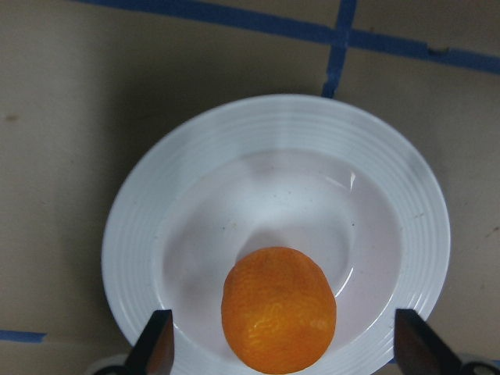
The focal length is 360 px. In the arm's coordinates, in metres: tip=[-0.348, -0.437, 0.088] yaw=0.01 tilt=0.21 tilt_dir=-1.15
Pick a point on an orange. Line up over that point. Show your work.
Orange: at (278, 308)
Spot straight below the gripper: (258, 229)
Gap right in the picture ≈ 0.005 m
Gap up in the picture ≈ -0.019 m
Picture right, in the arm's axes = (cos(yaw), sin(yaw)) = (cos(0.01), sin(0.01)) = (1.000, 0.010)
Picture up, in the arm's axes = (-sin(yaw), cos(yaw)) = (-0.010, 1.000)
Move = gap right × picture right + gap up × picture up = 0.005 × (1.000, 0.010) + (-0.019) × (-0.010, 1.000) = (0.005, -0.019) m
New position = tip + move = (-0.348, -0.437) + (0.005, -0.019) = (-0.343, -0.456) m
Distance to move = √(0.005² + (-0.019)²) = 0.01965 m
Lined up before the move (within 0.02 m)? 0.01965 < 0.02, so yes
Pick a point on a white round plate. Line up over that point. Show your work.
White round plate: at (305, 173)
Spot straight below the gripper: (258, 229)
Gap right in the picture ≈ 0.030 m
Gap up in the picture ≈ 0.042 m
Picture right, in the arm's axes = (cos(yaw), sin(yaw)) = (cos(0.01), sin(0.01)) = (1.000, 0.010)
Picture up, in the arm's axes = (-sin(yaw), cos(yaw)) = (-0.010, 1.000)
Move = gap right × picture right + gap up × picture up = 0.030 × (1.000, 0.010) + 0.042 × (-0.010, 1.000) = (0.030, 0.042) m
New position = tip + move = (-0.348, -0.437) + (0.030, 0.042) = (-0.318, -0.395) m
Distance to move = √(0.030² + 0.042²) = 0.052 m
Lined up before the move (within 0.02 m)? 0.052 ≥ 0.02, so no
